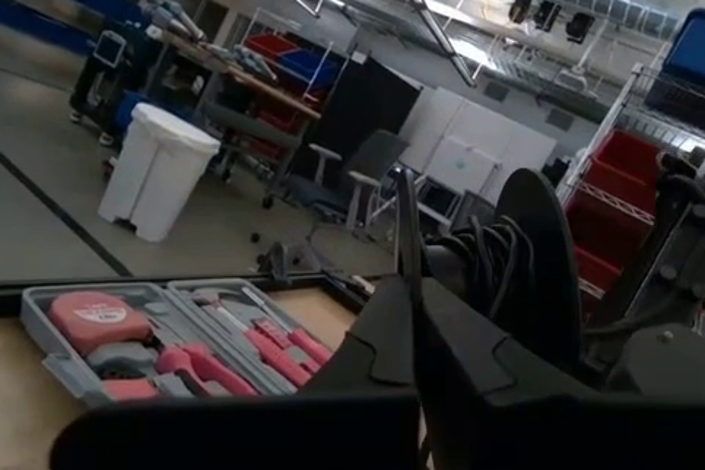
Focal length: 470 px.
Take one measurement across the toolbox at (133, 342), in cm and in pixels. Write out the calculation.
Real span ≈ 24.3 cm
Endpoints: (40, 347), (305, 335)
Span in the image = sqrt((305 - 40)^2 + (347 - 335)^2) = 265 px
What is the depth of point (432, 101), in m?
5.099
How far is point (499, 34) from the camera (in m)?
4.731
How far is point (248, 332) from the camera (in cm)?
46.4
